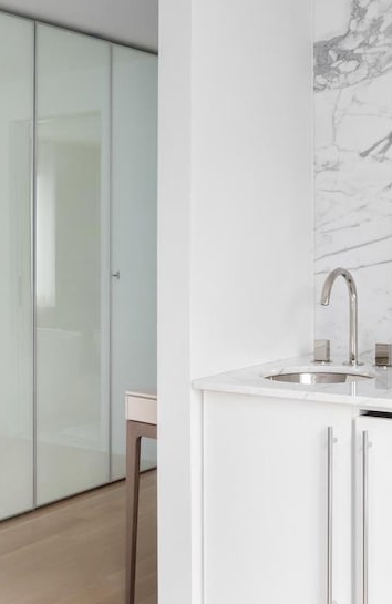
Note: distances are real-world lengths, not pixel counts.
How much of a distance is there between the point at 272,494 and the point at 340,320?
0.77 meters

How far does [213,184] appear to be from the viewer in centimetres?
249

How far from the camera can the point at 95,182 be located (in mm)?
4831

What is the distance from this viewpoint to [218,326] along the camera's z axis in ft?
8.35

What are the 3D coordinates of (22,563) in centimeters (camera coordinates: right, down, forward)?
(-72, 108, 384)

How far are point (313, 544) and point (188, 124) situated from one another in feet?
3.74

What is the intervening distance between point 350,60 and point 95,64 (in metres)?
2.21

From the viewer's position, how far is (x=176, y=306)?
2.45 metres

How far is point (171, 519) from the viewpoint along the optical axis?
2.51 meters

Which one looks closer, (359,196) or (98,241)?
(359,196)

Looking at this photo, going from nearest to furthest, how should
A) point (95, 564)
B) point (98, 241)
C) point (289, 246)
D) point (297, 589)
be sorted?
point (297, 589) < point (289, 246) < point (95, 564) < point (98, 241)

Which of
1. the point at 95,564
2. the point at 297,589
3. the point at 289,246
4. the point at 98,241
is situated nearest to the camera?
the point at 297,589

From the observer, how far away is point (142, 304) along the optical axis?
5202 mm

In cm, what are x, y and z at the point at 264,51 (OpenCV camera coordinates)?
(21, -76, 270)

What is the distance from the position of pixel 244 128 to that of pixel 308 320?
0.71 metres

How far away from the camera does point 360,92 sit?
287cm

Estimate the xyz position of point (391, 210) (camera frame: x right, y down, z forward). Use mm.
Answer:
(623, -293, 2823)

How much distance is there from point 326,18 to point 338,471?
152 cm

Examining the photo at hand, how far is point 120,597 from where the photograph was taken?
3411mm

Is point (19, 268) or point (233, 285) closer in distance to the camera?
point (233, 285)

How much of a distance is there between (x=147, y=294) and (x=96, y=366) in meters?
0.57

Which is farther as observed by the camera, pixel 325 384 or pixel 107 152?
pixel 107 152

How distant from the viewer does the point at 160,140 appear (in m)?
2.46
